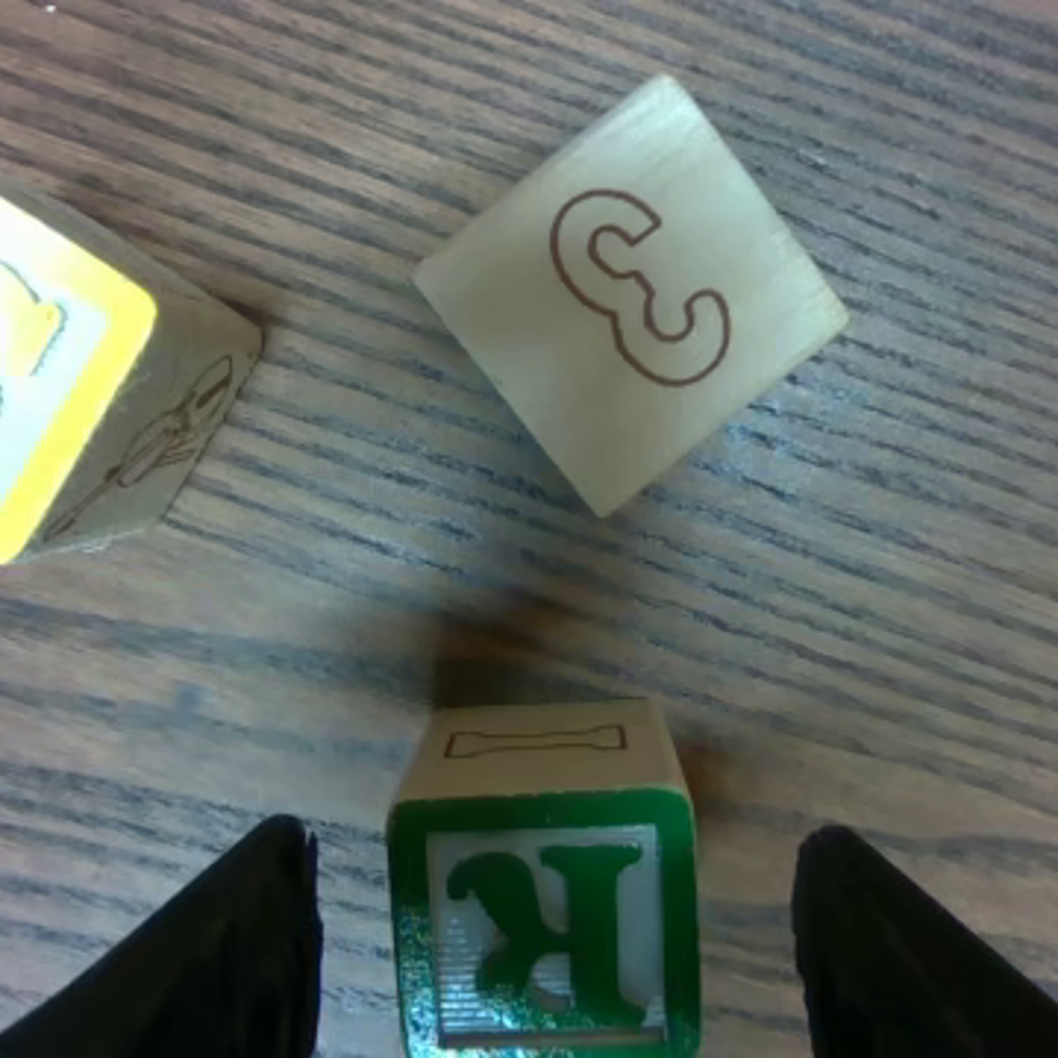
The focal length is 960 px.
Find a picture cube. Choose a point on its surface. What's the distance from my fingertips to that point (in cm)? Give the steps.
Where the fingertips would meet: pixel (576, 875), depth ≈ 9.5 cm
Picture cube: pixel (539, 833), depth ≈ 8.6 cm
Forward = object depth − fingertip depth = 8.6 − 9.5 = -0.9 cm
Right of the fingertips ≈ -0.3 cm
Down from the fingertips ≈ -0.7 cm
Distance = √(forward² + right² + down²) = √((-0.9)² + (-0.3)² + (-0.7)²) = 1.2 cm
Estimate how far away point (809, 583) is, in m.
0.121
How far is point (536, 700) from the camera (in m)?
0.122
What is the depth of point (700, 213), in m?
0.087
